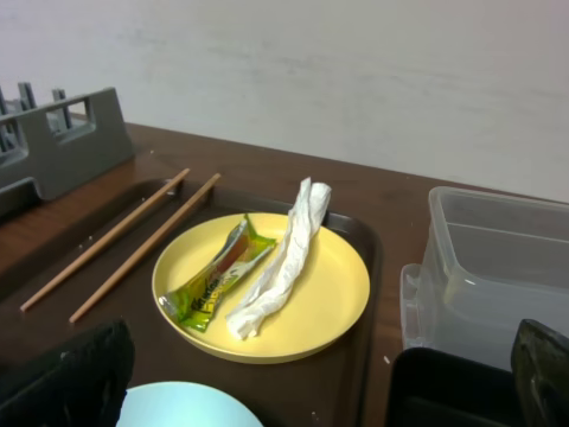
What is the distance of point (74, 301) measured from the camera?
1.062ft

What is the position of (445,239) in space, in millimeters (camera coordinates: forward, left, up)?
(259, -112, -18)

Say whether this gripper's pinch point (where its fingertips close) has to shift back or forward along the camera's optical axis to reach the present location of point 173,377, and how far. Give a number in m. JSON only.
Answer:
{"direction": "forward", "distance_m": 0.174}

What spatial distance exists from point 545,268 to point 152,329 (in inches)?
13.64

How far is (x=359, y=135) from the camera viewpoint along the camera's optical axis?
58.5cm

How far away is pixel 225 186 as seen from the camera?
51.6 centimetres

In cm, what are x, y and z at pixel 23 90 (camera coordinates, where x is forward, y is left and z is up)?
(52.9, 34.0, 16.0)

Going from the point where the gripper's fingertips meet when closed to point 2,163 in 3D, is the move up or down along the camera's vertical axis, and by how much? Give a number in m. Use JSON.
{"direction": "up", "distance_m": 0.084}

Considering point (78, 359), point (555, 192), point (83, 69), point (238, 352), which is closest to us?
point (78, 359)

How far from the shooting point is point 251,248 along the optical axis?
37.1 cm

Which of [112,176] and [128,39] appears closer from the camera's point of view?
[112,176]

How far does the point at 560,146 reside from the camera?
51.1cm

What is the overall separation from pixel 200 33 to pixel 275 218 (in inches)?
13.45

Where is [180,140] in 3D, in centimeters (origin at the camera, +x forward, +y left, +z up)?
(63.6, 16.6, 11.8)

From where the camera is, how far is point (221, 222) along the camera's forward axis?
1.318 ft

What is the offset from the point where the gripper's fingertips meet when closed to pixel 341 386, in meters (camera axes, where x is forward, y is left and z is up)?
(0.173, -0.033, -0.087)

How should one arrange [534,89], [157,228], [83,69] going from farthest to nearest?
[83,69] → [534,89] → [157,228]

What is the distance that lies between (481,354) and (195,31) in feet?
1.84

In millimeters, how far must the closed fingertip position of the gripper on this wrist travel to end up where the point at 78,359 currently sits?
51

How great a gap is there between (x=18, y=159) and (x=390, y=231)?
0.40 m

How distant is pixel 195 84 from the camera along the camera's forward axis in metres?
0.62

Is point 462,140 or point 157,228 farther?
point 462,140

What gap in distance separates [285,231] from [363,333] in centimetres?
14.2

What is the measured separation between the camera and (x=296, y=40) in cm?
54.7

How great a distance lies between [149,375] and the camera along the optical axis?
0.27m

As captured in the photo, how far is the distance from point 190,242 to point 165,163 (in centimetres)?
22.5

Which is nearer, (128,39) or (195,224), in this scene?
(195,224)
